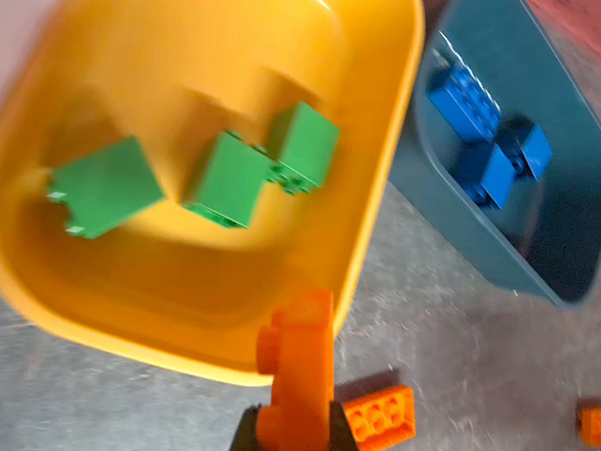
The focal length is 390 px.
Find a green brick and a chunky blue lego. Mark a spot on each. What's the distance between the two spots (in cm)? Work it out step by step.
Green brick: at (107, 186), depth ≈ 17.5 cm
Chunky blue lego: at (462, 99), depth ≈ 32.1 cm
Gap in the image plane ≈ 23.5 cm
Depth gap = 32.1 - 17.5 = 14.6 cm
Straight-line distance = √(gap in the image plane² + depth gap²) = √(23.5² + 14.6²) = 27.7 cm
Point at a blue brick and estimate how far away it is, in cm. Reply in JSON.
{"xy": [520, 138], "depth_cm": 35.1}
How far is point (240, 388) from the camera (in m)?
0.236
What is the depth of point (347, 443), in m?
0.074
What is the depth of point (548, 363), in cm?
40.2
